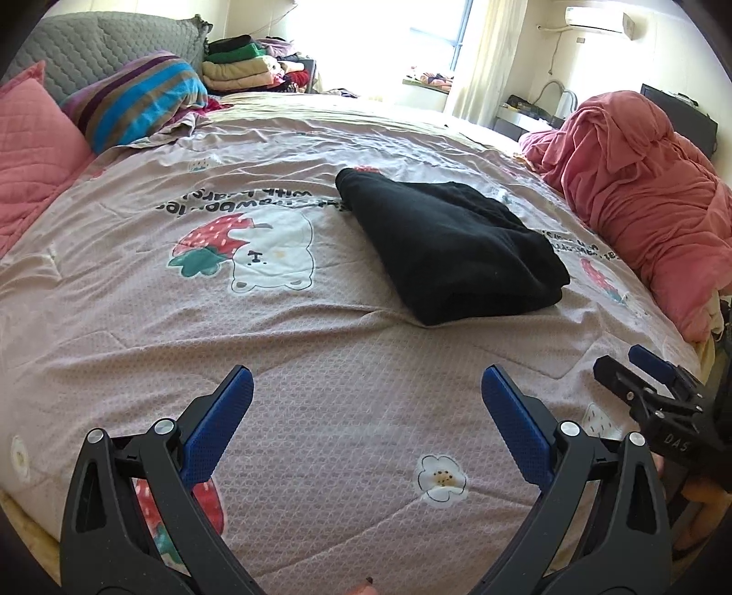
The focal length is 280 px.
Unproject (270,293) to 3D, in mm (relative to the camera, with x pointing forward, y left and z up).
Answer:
(224, 78, -1)

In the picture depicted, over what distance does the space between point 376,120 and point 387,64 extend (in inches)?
80.95

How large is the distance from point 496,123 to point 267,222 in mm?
3337

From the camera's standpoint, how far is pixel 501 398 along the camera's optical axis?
91 mm

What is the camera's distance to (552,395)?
18.1 cm

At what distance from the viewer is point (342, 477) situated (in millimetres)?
128

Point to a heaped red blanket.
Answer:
[648, 193]

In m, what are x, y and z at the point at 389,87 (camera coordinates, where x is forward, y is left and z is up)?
(2.305, -0.242, 2.067)

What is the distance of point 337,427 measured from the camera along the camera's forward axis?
150 millimetres

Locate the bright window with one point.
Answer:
[390,32]

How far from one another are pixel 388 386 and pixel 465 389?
0.057 meters

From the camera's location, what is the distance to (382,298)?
243 millimetres

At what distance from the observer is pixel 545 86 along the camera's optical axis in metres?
2.067

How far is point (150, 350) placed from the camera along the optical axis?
5.88 inches

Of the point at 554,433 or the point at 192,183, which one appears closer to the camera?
the point at 554,433

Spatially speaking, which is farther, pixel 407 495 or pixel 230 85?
pixel 230 85

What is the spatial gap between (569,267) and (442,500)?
0.407 metres

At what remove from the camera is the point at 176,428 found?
0.204 feet

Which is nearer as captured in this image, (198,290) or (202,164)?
(198,290)
